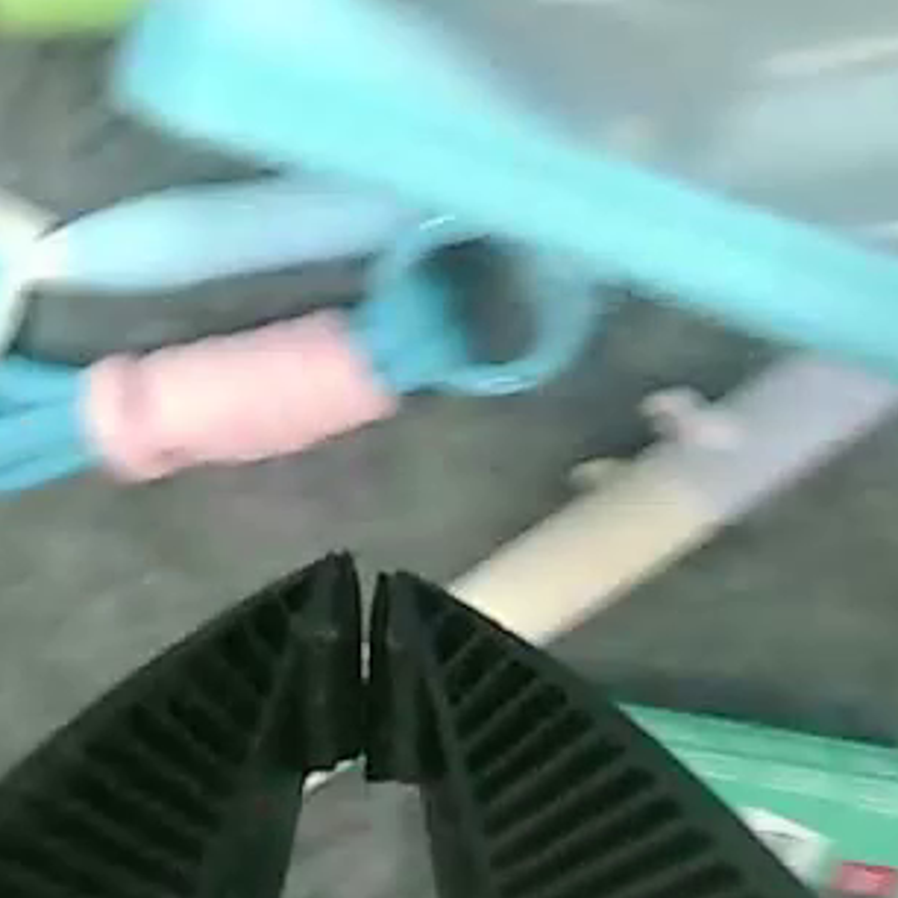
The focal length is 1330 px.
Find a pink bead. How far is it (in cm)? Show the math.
Location: (262, 394)
Opposite edges: (88, 429), (367, 370)
Apparent span = sqrt((367 - 88)^2 + (429 - 370)^2) = 285 px
Actual span: about 3.5 cm
Distance from the camera = focal length * actual span / apparent span = 1330 * 3.5 / 285 = 16.3 cm
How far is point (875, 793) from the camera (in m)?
0.180
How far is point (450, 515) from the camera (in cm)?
17.4
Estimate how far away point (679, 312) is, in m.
0.167
